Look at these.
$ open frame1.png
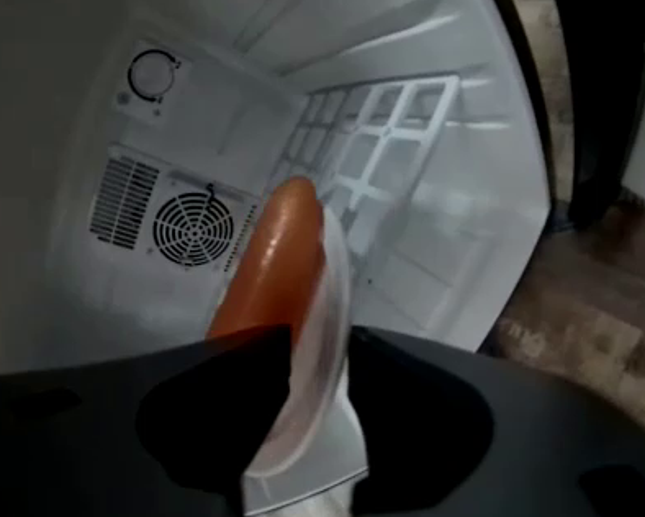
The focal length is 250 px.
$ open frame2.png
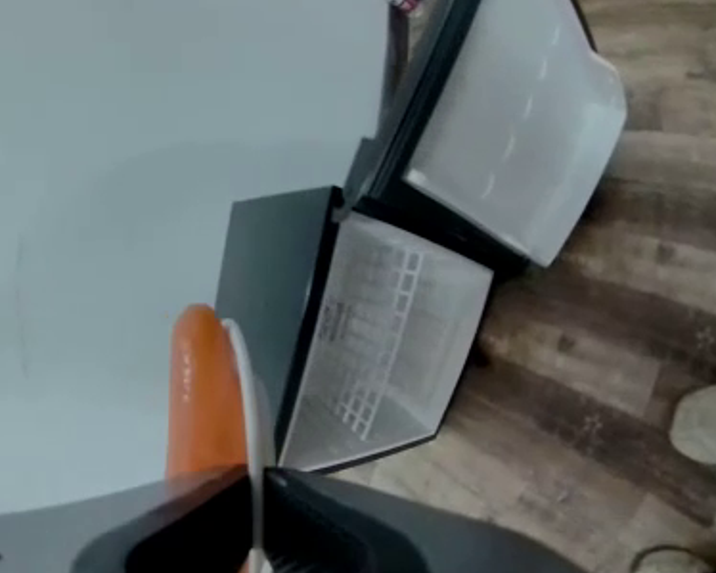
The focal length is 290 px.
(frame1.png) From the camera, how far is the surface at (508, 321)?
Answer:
The surface at (508, 321) lies at roughly 0.270 m from the camera.
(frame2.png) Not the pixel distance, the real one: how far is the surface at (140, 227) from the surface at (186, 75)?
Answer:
Measured in 3D, the distance from the surface at (140, 227) to the surface at (186, 75) is 0.325 m.
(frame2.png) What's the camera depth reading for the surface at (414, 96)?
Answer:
The surface at (414, 96) appears at a camera distance of 0.238 m.
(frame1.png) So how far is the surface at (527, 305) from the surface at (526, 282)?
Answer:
From the surface at (527, 305) to the surface at (526, 282) it is 0.028 m.
